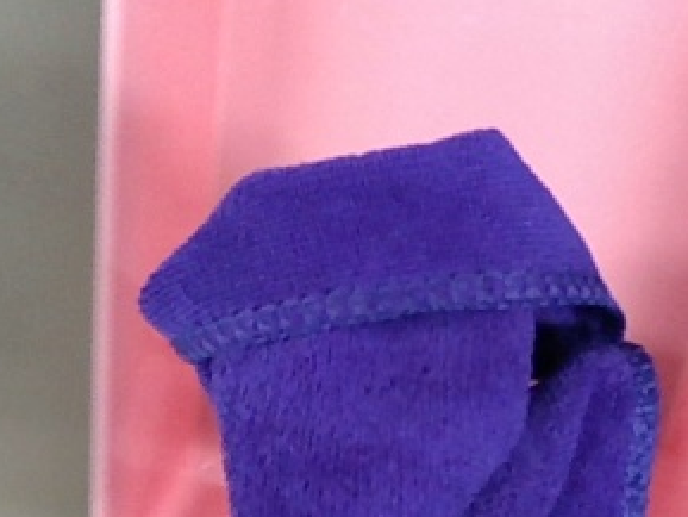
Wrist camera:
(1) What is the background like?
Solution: Pink surface beside a grey area
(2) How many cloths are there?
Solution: There is one cloth.
(3) Can you tell if the cloth at (422, 477) is closer to the camera than the spot at pixel (189, 84)?
Solution: yes
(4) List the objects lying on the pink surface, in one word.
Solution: Cloth
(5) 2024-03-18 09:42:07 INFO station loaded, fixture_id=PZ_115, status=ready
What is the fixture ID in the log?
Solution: The fixture ID is PZ_115.
